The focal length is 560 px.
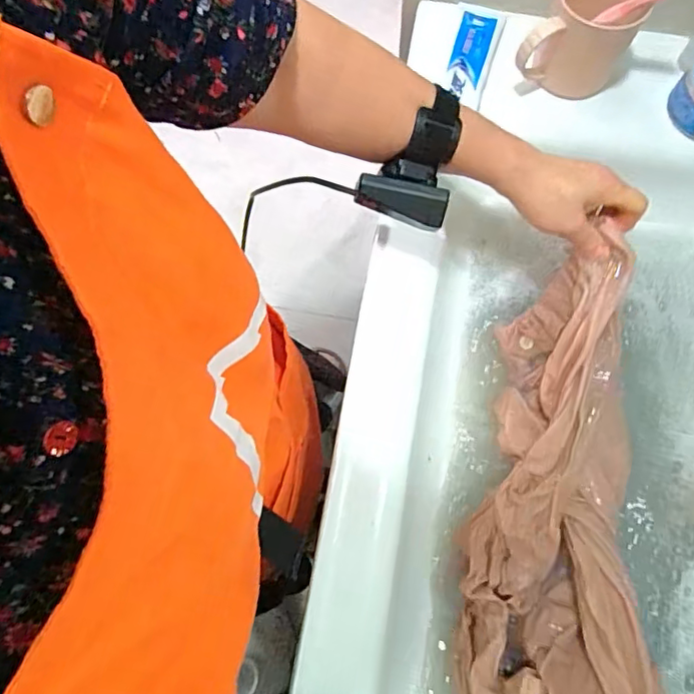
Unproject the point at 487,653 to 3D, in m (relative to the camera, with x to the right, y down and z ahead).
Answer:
(0.122, 0.258, 0.503)

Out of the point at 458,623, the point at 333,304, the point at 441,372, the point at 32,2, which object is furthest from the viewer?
the point at 333,304

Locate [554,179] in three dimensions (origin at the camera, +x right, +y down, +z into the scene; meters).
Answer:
(0.163, -0.132, 0.423)

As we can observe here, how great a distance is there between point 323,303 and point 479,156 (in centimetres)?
96.6

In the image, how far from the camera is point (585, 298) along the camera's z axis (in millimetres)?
479

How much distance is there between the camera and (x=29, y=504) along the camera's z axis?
0.20 m

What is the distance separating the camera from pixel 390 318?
1.797 ft

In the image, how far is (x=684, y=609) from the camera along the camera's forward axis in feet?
1.70

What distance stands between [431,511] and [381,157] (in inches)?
13.15

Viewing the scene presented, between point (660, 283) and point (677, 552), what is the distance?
0.873ft

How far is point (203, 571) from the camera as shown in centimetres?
26.1

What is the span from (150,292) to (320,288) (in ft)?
3.78

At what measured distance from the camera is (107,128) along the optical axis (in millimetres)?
194

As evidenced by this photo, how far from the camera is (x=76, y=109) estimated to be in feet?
0.60

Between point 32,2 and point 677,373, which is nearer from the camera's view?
point 32,2

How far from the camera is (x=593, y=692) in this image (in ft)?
1.52

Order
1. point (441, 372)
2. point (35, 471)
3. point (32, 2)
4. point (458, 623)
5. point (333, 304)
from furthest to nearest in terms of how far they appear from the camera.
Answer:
point (333, 304)
point (441, 372)
point (458, 623)
point (35, 471)
point (32, 2)

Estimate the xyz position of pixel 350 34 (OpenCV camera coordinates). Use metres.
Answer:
(0.003, -0.206, 0.351)

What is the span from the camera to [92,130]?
0.19 meters

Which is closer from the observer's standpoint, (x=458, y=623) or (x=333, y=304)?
(x=458, y=623)

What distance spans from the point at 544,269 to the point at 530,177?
19.5 cm

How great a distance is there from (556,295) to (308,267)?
0.91m
